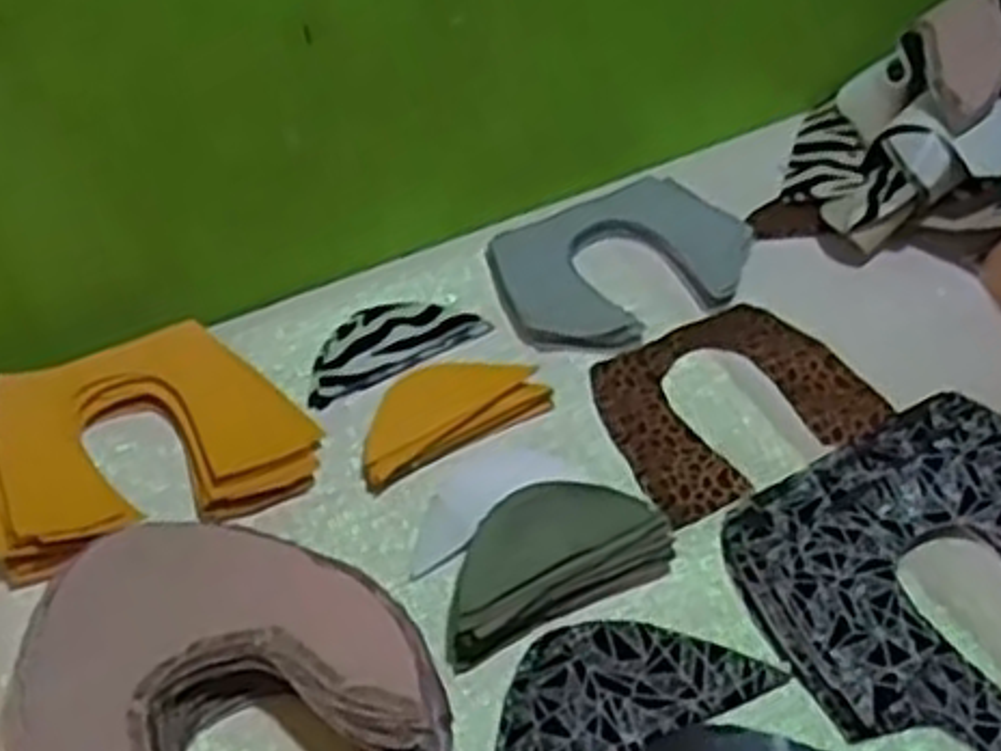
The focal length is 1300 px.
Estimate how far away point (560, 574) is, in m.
0.637
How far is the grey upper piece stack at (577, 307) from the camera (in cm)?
81.0
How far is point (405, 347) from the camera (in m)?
0.767
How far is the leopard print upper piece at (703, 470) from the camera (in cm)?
74.0
